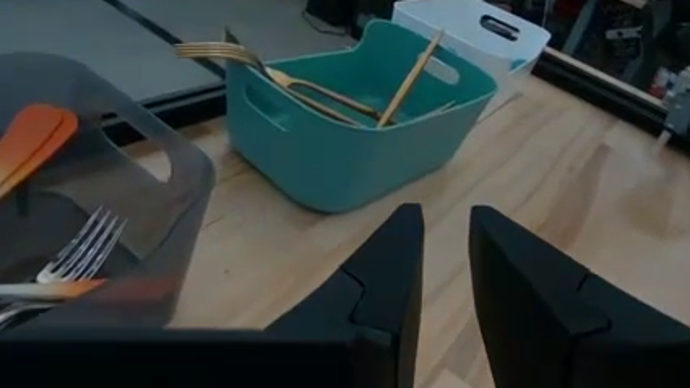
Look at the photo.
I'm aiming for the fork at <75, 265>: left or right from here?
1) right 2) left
2
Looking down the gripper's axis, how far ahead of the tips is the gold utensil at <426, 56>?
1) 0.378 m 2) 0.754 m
1
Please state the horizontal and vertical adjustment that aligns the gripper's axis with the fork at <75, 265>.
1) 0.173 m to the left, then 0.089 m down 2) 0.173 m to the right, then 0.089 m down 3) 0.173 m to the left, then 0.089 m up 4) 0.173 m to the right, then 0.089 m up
1
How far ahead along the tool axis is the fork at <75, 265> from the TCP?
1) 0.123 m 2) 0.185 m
1
